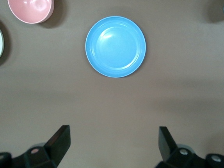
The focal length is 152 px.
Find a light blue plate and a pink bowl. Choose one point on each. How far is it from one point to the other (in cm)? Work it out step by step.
Light blue plate: at (115, 46), depth ≈ 51.3 cm
Pink bowl: at (30, 1), depth ≈ 49.1 cm
Difference across the image ≈ 31.6 cm
Depth difference = 51.3 - 49.1 = 2.2 cm
Straight-line distance = √(difference across the image² + depth difference²) = √(31.6² + 2.2²) = 31.7 cm
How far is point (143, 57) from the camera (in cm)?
50.3
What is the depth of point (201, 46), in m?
0.505
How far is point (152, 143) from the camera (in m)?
0.580
